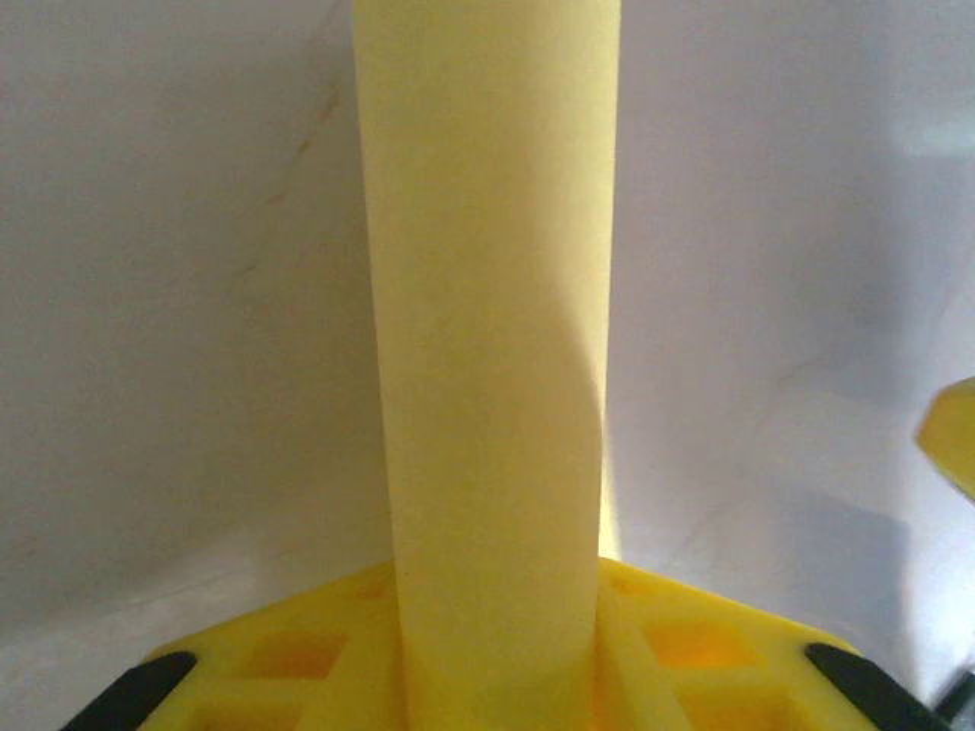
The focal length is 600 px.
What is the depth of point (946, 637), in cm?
36.2
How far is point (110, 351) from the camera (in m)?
0.09
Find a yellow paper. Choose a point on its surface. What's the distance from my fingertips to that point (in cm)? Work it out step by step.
Where the fingertips would meet: at (498, 587), depth ≈ 9.4 cm
Yellow paper: at (489, 98), depth ≈ 4.3 cm
Ahead = object depth - fingertip depth = 4.3 - 9.4 = -5.1 cm
Right of the fingertips ≈ -0.1 cm
Down from the fingertips ≈ -5.4 cm
Distance = √(ahead² + right² + down²) = √((-5.1)² + (-0.1)² + (-5.4)²) = 7.4 cm
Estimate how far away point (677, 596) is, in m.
0.07
